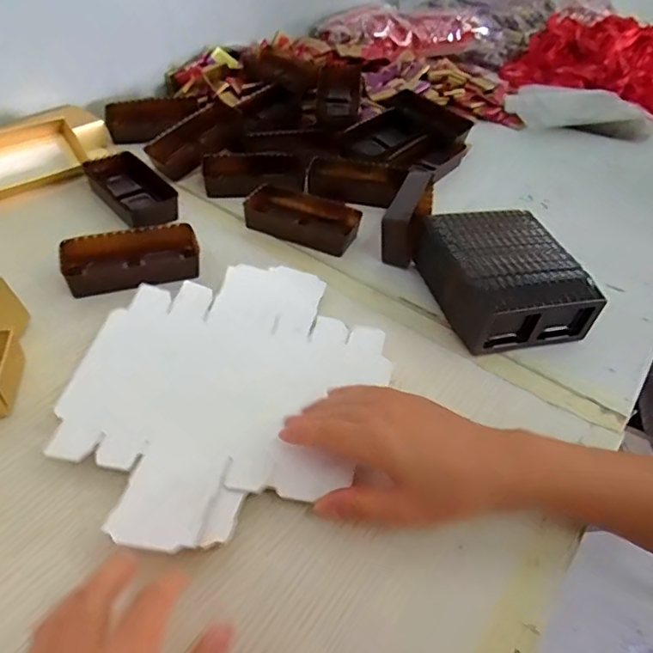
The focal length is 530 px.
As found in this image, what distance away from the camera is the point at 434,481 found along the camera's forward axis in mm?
287

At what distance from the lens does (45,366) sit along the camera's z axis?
39.4 centimetres

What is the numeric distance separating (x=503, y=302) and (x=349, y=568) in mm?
227

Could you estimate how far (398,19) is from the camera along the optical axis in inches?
35.80

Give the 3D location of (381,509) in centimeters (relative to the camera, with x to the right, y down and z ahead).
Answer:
(3.1, 10.3, 29.9)

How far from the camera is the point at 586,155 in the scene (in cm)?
74.3

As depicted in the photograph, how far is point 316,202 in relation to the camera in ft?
1.85

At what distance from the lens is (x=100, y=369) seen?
38.3cm

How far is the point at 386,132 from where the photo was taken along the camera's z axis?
685 millimetres

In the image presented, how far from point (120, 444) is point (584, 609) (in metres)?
0.97

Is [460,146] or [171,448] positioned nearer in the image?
[171,448]

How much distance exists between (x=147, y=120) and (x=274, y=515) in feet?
1.85

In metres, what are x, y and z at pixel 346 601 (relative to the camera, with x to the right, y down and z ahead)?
(0.011, 0.150, 0.291)

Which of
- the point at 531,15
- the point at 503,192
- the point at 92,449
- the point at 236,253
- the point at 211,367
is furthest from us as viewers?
the point at 531,15

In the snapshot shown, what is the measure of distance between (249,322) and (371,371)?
0.11 meters

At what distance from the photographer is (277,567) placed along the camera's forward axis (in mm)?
298

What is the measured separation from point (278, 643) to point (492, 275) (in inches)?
11.87

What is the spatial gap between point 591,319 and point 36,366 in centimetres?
43.8

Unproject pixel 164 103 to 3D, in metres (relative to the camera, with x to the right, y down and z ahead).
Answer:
(-0.210, -0.289, 0.688)

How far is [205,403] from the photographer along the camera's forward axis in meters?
0.37

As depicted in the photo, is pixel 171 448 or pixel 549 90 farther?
pixel 549 90

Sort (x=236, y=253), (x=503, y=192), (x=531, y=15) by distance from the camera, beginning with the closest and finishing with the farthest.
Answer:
(x=236, y=253) → (x=503, y=192) → (x=531, y=15)

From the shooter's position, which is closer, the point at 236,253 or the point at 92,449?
the point at 92,449
